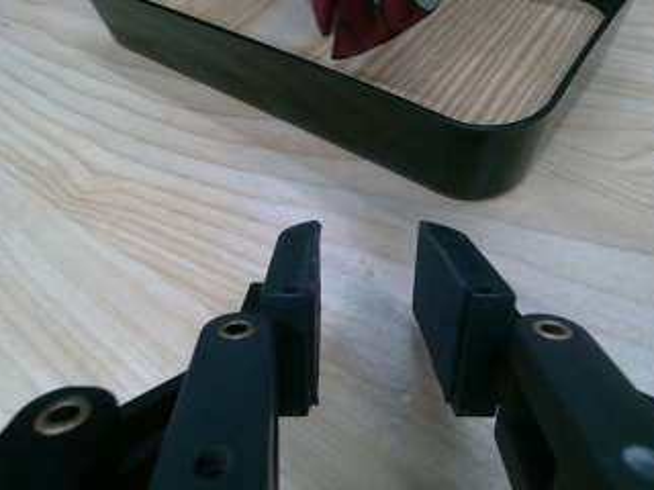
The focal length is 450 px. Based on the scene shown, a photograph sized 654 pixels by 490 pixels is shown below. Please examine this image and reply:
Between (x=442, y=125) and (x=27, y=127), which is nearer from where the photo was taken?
(x=442, y=125)

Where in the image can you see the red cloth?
(360, 23)

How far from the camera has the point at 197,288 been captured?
130mm

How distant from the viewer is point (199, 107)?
6.76 inches

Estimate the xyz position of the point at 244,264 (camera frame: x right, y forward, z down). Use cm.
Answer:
(-2.4, 13.2, 0.6)

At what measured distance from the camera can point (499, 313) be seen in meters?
0.07

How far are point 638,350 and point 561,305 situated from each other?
0.02 m

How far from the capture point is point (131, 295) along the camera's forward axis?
0.13 m

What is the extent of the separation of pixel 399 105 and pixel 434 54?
55 millimetres

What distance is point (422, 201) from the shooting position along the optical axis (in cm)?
13.5

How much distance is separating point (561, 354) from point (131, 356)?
0.11 metres

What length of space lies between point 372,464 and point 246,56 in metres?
0.12

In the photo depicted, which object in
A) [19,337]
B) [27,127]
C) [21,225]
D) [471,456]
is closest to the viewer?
[471,456]

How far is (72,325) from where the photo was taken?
12.9 cm

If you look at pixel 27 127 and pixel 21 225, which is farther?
pixel 27 127

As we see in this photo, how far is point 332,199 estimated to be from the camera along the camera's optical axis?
0.460 feet

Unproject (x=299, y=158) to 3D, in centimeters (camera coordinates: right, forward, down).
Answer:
(-0.9, 15.1, -2.9)

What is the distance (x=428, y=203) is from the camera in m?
0.13
